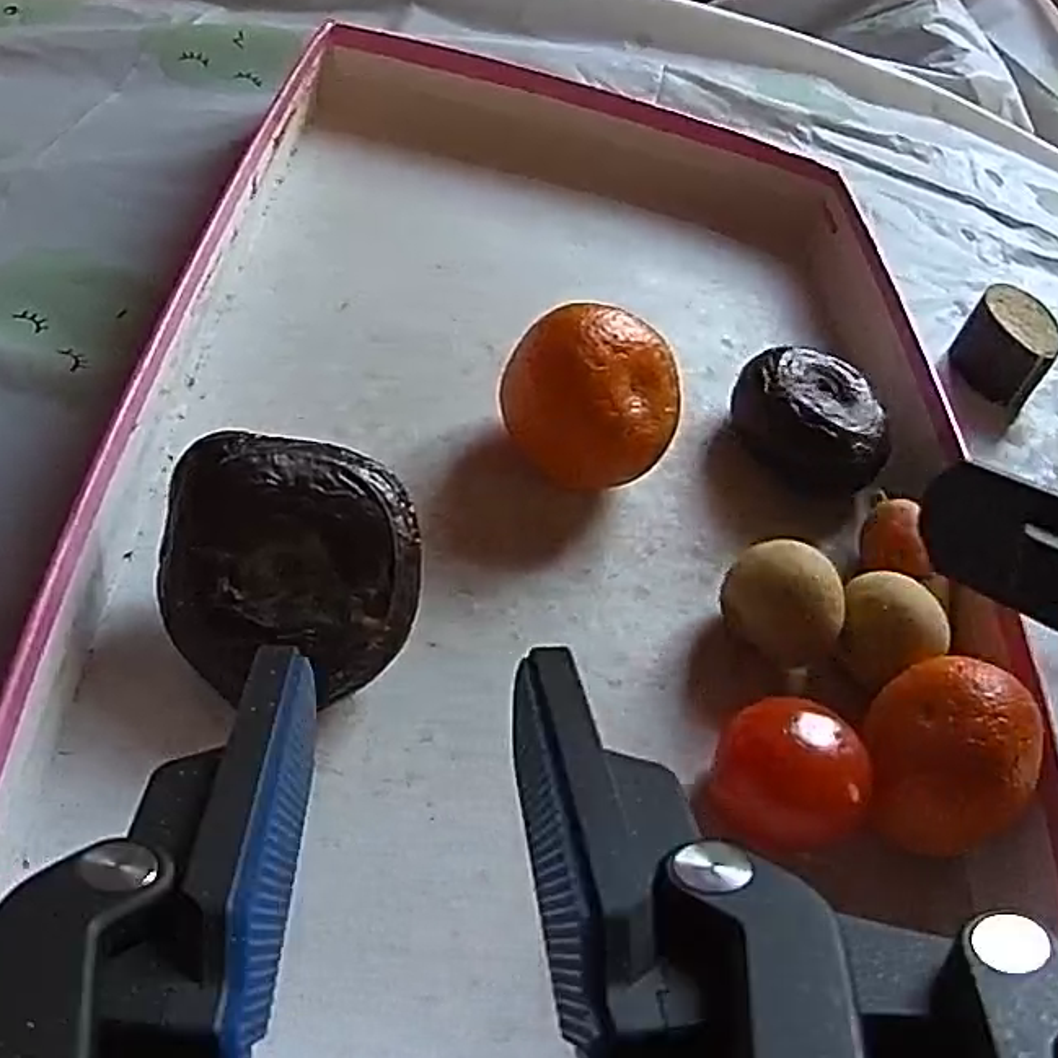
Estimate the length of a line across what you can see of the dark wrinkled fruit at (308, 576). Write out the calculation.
True size ~ 4.4 cm
Edges: (159, 556), (420, 591)
Size in pixels = sqrt((420 - 159)**2 + (591 - 556)**2) = 263 px
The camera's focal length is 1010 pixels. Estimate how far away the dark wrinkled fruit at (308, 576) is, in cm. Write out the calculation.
Depth = focal length * true size / size in pixels = 1010 * 4.4 / 263 = 16.9 cm
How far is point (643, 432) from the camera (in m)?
0.208
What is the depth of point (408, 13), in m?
0.399
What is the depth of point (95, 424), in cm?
21.4
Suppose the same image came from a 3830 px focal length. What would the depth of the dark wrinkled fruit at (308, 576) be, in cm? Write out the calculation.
Depth = focal length * true size / size in pixels = 3830 * 4.4 / 263 = 64.1 cm
